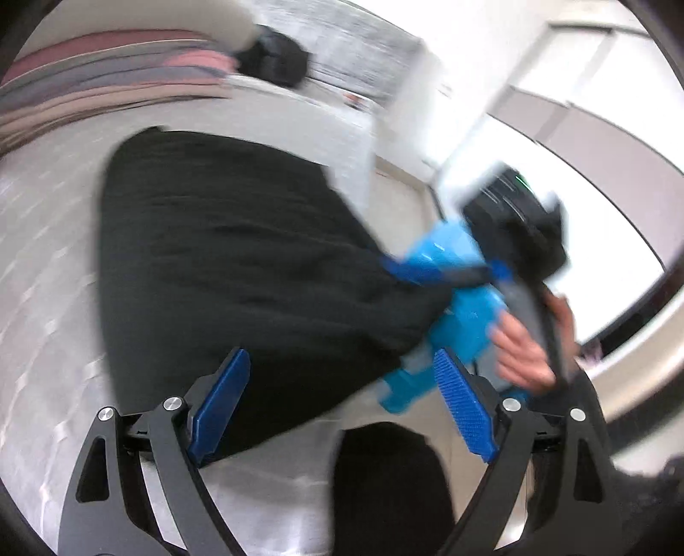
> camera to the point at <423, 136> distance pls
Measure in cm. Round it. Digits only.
188
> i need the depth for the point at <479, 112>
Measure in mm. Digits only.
1653
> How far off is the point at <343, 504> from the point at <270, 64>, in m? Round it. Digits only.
1.62
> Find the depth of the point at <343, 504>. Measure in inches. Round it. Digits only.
8
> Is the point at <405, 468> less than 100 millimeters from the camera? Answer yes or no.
no
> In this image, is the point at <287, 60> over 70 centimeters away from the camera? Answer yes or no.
yes
